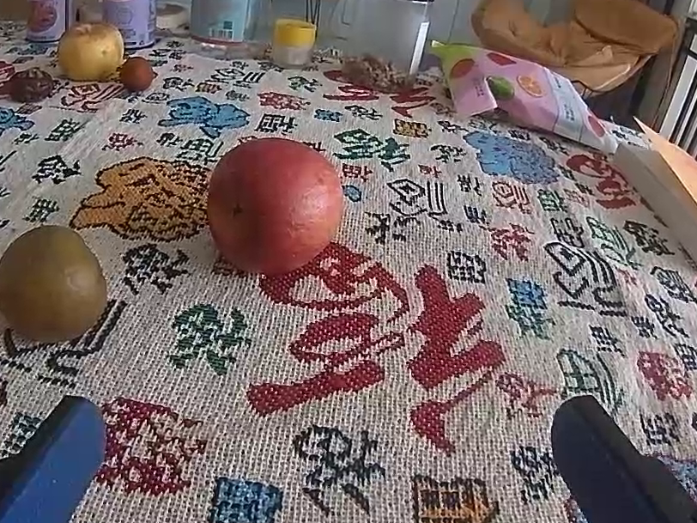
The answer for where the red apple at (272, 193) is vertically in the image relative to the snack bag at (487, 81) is down.
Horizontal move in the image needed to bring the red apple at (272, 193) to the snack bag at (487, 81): right.
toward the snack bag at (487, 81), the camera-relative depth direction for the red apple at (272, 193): farther
